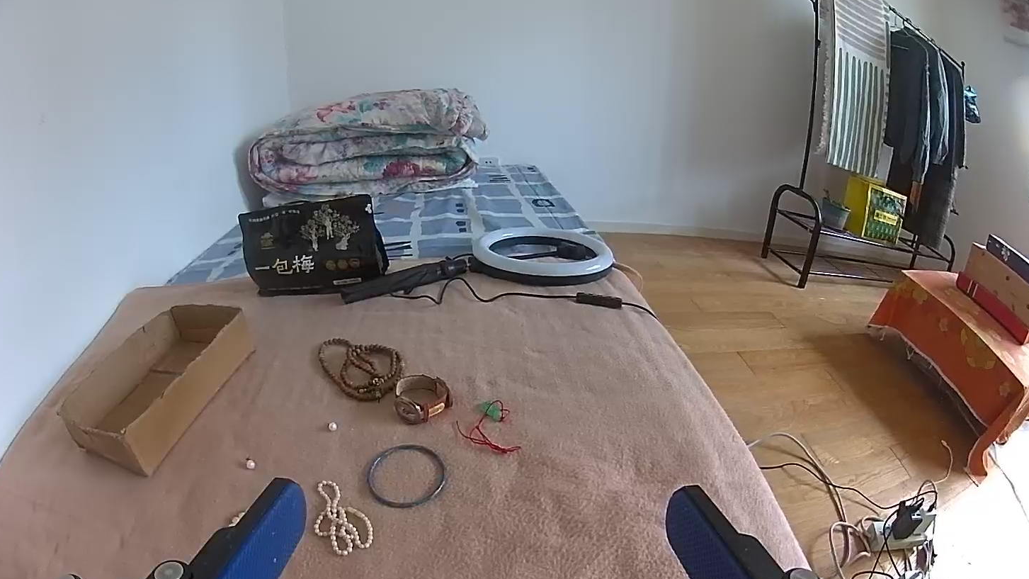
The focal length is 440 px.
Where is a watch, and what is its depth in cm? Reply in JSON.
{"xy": [421, 400], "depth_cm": 45.9}
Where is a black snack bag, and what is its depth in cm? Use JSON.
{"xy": [313, 253], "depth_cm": 64.4}
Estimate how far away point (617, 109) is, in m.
1.57
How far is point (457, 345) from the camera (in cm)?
54.4
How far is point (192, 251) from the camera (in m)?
0.94
